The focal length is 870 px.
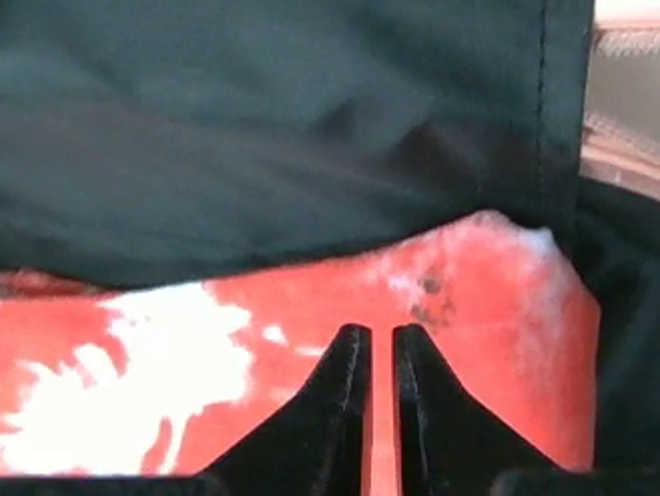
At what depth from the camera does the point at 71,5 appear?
0.634 feet

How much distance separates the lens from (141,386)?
0.24 metres

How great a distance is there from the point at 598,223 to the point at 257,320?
3.65 inches

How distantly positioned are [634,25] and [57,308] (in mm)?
173

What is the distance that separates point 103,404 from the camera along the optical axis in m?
0.25

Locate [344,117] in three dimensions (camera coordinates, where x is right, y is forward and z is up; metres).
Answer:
(0.003, 0.184, 0.028)

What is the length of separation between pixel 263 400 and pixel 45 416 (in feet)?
0.21

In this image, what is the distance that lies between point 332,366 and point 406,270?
0.09 m

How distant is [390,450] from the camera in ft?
0.30

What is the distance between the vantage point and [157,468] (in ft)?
0.80

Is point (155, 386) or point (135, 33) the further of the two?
point (155, 386)

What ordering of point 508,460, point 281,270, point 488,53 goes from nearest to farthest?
1. point 508,460
2. point 488,53
3. point 281,270

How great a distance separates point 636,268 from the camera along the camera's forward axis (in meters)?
0.21

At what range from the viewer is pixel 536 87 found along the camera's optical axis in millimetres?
168

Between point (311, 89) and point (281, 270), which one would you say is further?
point (281, 270)

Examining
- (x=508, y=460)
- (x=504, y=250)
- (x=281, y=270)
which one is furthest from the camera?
(x=281, y=270)

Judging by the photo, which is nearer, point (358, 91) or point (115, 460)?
point (358, 91)

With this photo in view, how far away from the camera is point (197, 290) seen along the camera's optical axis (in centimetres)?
24.4

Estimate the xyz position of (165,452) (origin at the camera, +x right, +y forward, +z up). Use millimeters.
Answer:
(-44, 242, -55)

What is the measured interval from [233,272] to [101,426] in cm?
5.5

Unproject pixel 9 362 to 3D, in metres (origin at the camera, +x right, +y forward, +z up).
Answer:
(-0.089, 0.252, -0.032)

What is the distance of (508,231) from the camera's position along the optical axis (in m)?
0.20

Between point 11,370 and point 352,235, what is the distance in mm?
107
